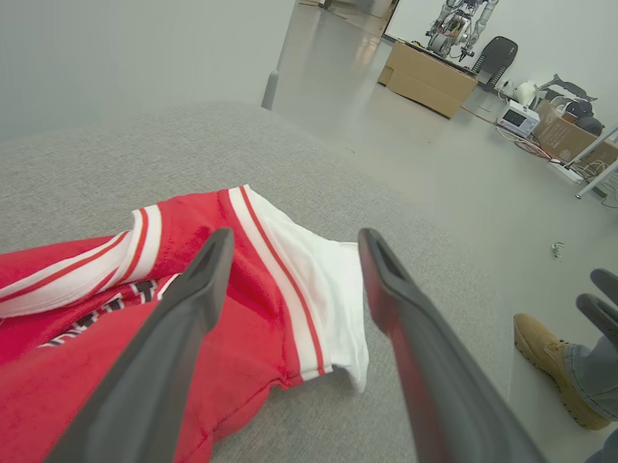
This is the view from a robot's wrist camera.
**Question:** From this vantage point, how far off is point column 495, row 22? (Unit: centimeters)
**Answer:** About 339.8 centimeters from the camera.

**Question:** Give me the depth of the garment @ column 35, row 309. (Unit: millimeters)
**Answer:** Approximately 142 millimeters.

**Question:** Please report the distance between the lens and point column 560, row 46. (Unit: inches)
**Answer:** Looks like 129.4 inches.

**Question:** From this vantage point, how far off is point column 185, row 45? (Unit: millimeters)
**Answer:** Point column 185, row 45 sits about 662 millimeters away.

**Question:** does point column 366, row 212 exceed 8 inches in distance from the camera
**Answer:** Yes

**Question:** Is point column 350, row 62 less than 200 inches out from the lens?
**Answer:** Yes

